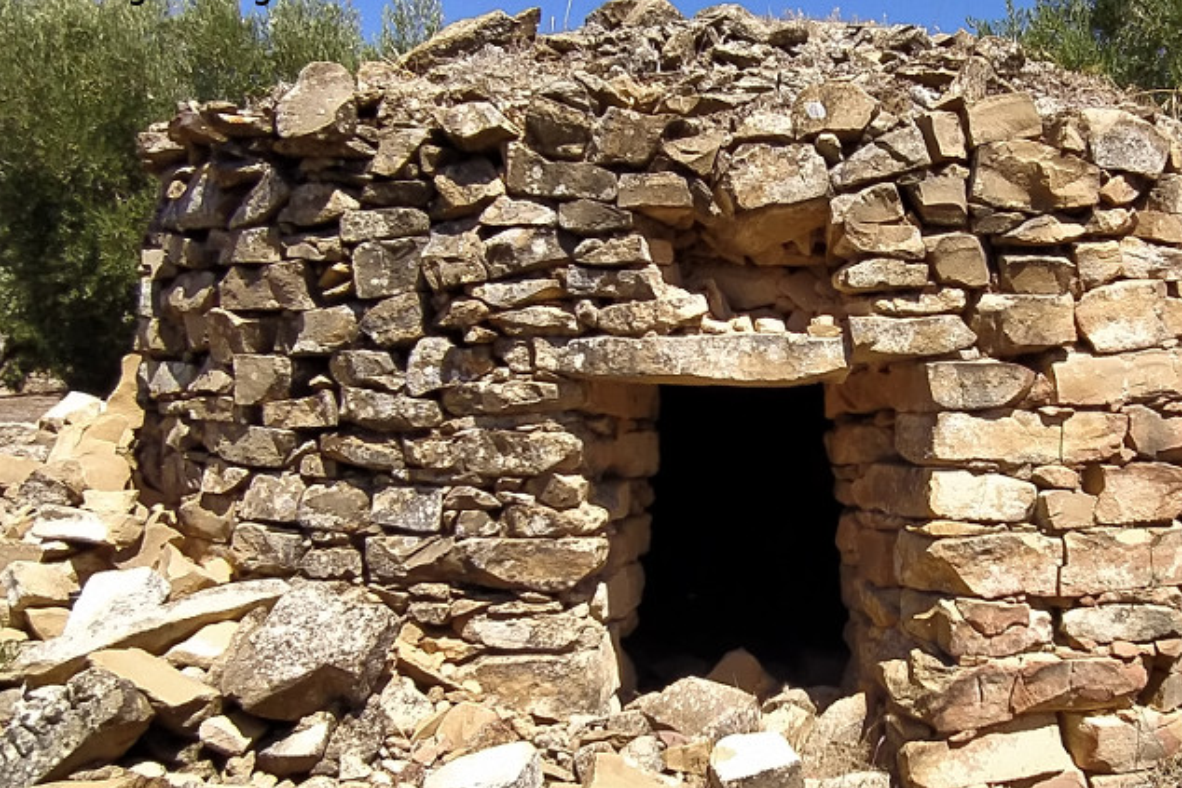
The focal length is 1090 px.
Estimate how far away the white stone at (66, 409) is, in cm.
568.4
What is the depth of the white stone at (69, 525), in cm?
452.0
